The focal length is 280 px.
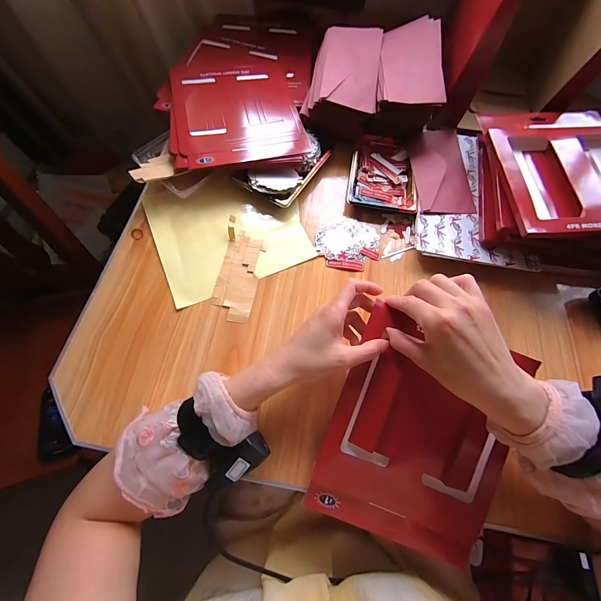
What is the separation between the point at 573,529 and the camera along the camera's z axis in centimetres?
31.0

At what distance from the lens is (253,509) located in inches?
16.49

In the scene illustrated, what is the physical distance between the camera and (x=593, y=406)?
0.773 feet

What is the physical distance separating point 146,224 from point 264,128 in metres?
0.25

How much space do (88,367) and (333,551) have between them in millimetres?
404

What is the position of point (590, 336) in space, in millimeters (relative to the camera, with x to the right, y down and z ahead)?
(414, 52, 404)

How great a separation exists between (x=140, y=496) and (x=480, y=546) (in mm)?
724

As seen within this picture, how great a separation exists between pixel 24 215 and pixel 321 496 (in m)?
0.70

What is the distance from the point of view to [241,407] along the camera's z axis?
11.30 inches

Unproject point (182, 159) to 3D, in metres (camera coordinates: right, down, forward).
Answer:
(-0.184, -0.221, 0.441)

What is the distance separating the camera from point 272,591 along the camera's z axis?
0.923 ft

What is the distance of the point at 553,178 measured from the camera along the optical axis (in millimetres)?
402

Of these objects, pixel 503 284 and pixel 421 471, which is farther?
pixel 503 284

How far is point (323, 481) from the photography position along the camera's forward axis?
30.5 cm

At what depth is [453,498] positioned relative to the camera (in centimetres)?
31.0

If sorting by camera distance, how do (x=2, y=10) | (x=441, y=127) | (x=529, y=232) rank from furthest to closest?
(x=2, y=10), (x=441, y=127), (x=529, y=232)

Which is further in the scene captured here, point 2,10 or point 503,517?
point 2,10

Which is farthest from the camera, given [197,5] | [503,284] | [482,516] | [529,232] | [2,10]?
[2,10]

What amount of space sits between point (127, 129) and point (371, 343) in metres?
1.03

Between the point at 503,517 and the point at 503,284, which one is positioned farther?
the point at 503,284

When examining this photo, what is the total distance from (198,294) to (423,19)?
24.06 inches

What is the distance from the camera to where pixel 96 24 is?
0.60 meters

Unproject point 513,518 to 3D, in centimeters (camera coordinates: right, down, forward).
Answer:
(24.1, 24.7, 31.9)
